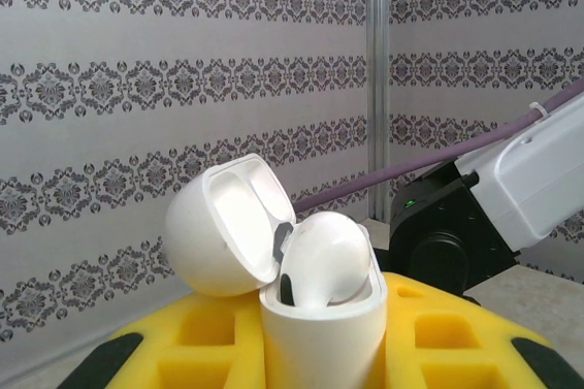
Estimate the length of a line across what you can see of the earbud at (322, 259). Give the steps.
Actual size ≈ 1.5 cm
Edge pixels: (282, 257), (370, 263)
Size in the image = sqrt((370 - 282)^2 + (263 - 257)^2) = 88 px
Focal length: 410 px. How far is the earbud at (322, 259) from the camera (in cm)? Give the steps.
Depth = focal length * actual size / size in the image = 410 * 1.5 / 88 = 7.0 cm
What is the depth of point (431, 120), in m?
0.866
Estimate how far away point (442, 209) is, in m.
0.232
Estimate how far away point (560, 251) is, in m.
0.721
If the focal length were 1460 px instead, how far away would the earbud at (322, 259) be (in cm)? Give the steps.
Depth = focal length * actual size / size in the image = 1460 * 1.5 / 88 = 24.9 cm
